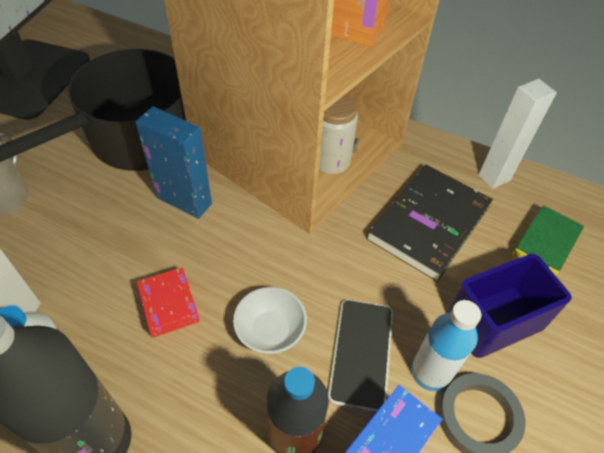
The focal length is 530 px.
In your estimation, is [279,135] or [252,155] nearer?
[279,135]

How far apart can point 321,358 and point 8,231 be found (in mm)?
541

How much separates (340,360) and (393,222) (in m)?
0.252

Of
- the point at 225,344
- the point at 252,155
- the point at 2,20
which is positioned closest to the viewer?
the point at 225,344

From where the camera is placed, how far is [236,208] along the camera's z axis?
89.2 cm

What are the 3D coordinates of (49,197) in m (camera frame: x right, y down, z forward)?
(-0.428, -0.049, 0.891)

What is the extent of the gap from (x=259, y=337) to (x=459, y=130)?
5.166ft

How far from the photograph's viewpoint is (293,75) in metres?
0.646

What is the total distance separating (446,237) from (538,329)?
0.627 ft

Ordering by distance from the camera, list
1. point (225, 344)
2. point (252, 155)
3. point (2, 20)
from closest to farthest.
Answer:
point (225, 344) → point (252, 155) → point (2, 20)

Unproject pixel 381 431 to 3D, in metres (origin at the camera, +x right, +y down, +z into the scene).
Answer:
(0.090, 0.231, 0.593)

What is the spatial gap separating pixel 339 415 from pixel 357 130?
53.6cm

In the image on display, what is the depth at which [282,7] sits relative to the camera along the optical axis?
0.586 metres

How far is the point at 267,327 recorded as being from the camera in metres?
0.758

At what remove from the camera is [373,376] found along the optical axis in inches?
28.15

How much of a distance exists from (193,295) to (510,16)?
241.8cm

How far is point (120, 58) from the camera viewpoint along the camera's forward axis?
96.5 centimetres

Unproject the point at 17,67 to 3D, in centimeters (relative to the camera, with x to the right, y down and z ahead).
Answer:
(-56.4, -31.5, 104.2)

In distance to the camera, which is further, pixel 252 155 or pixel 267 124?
pixel 252 155

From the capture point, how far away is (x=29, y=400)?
0.446m

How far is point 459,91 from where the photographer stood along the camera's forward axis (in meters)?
2.212

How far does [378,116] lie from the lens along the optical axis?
98.0 cm

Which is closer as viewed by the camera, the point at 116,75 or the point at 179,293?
the point at 179,293
